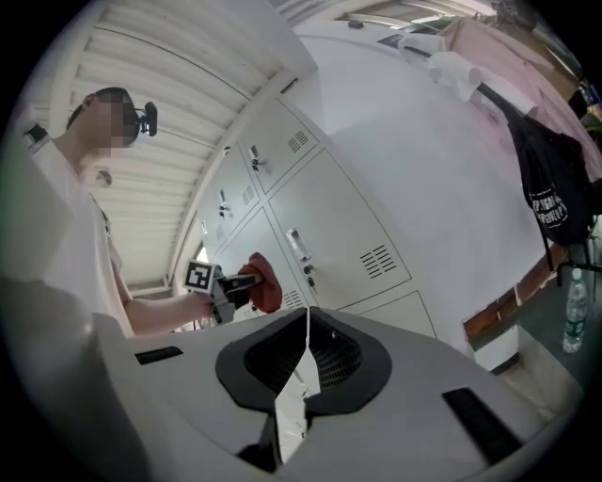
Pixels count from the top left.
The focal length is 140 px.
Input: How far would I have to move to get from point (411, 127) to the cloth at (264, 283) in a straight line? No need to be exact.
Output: 1058 millimetres
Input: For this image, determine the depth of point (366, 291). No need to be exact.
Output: 329 millimetres
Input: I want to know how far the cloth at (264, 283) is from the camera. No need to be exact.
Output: 331 millimetres
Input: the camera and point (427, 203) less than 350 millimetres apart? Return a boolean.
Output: false
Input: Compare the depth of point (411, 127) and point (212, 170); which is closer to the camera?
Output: point (411, 127)
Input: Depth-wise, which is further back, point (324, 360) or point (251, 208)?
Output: point (251, 208)
